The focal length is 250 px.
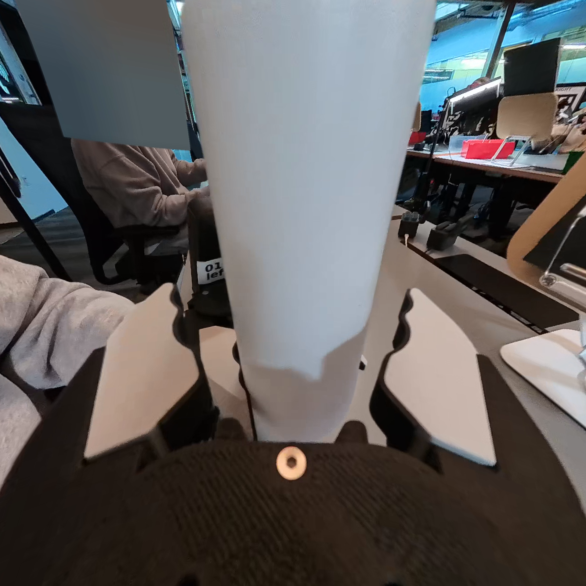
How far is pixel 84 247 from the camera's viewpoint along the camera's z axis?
251.8 cm

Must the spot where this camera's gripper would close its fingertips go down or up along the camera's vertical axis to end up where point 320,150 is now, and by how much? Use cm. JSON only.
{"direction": "up", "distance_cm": 3.0}

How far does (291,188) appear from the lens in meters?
0.07

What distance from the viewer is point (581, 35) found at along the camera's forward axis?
15.047ft

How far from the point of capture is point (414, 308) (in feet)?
0.34

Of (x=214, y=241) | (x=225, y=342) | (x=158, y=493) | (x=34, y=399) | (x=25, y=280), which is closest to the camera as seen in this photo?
(x=158, y=493)

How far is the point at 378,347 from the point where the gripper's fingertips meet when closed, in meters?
0.29

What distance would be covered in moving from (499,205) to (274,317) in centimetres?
239.5

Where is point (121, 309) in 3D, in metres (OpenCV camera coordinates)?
(-0.221, 0.021, 0.318)

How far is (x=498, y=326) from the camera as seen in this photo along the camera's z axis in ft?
1.36

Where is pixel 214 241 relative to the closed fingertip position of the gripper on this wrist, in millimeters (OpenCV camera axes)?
(-64, -35, 56)

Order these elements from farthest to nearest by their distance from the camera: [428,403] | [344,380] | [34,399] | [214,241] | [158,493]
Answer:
[34,399]
[214,241]
[344,380]
[428,403]
[158,493]

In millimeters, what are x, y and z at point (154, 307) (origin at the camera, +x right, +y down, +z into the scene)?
(-57, 6, 101)

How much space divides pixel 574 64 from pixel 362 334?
794.3 centimetres

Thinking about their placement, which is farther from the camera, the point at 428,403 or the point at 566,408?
the point at 566,408

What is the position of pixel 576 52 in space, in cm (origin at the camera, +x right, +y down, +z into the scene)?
(525.1, -444.3, 455.0)

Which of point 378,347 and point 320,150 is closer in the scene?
point 320,150

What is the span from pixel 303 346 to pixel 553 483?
7.3 cm

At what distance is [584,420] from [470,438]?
38.1 centimetres

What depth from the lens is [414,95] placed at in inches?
2.58

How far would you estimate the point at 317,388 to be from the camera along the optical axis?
0.12 metres

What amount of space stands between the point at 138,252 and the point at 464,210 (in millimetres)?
2602

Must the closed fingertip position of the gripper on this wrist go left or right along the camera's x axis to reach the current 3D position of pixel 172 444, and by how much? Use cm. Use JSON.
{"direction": "left", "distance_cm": 3.1}

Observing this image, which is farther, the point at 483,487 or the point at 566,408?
the point at 566,408

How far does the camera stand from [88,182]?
0.82 m

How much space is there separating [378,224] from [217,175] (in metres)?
0.05

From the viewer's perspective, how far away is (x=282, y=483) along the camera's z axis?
48 millimetres
